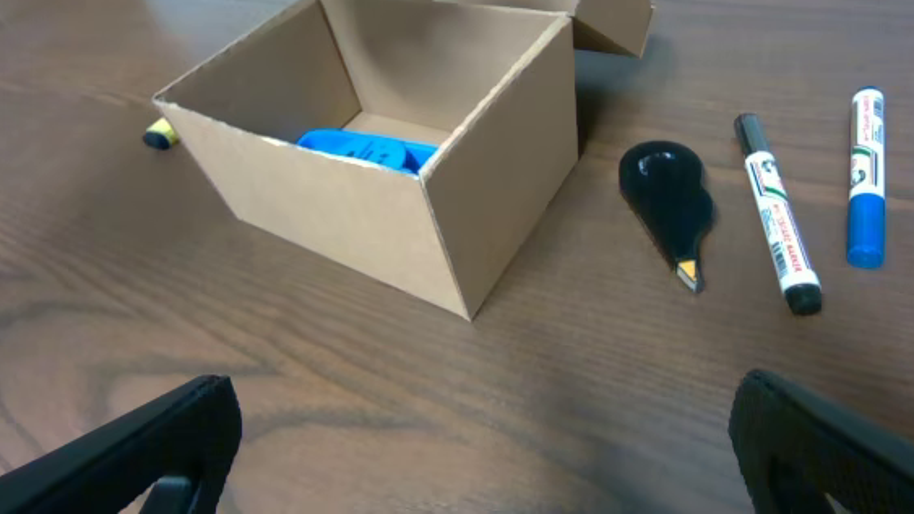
If a tool sits on the left side of the blue marker seen at column 867, row 101 in the camera's view and pushes it sideways, will the blue marker seen at column 867, row 101 move away from the gripper?
Answer:
yes
Suppose the lid seen at column 611, row 8 and the black-capped marker seen at column 799, row 281 switched positions. On which side of the lid seen at column 611, row 8 would the black-capped marker seen at column 799, row 281 then be, right or left?
Answer:
left
If the lid seen at column 611, row 8 were knocked directly away from the blue marker seen at column 867, row 101, would it slide toward the right or left edge of the picture?
Answer:
left
With pixel columns counted from the left edge, is the centre column minus the black-capped marker seen at column 799, row 281's column negative or positive?
Answer:
negative
